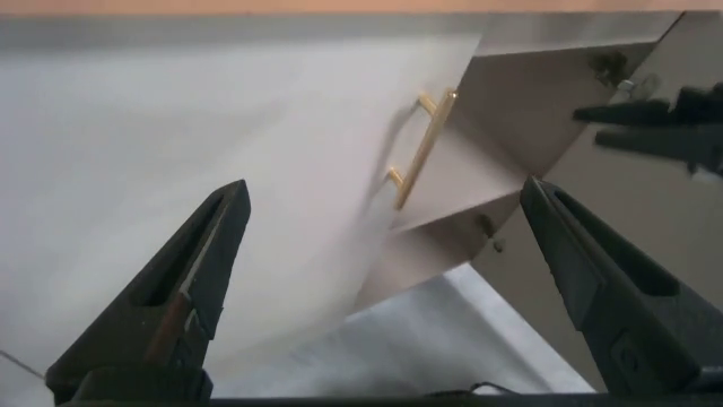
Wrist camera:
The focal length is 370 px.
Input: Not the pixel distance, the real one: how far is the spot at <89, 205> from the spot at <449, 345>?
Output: My estimate is 85.4 centimeters.
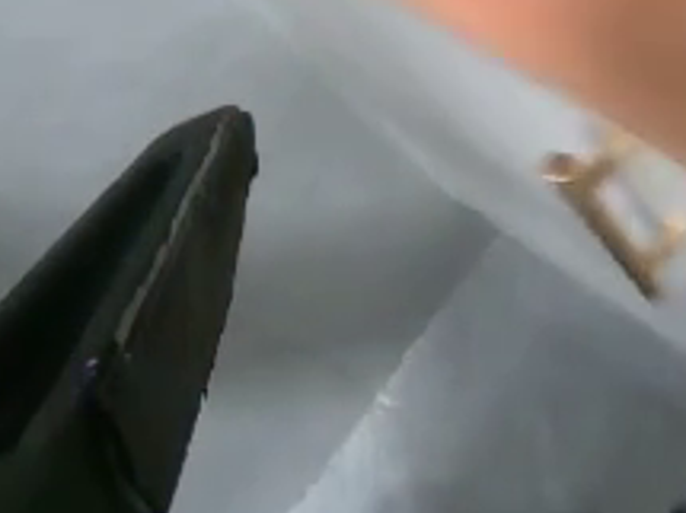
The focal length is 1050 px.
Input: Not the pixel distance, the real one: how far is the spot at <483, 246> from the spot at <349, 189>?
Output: My estimate is 23.8 centimeters.
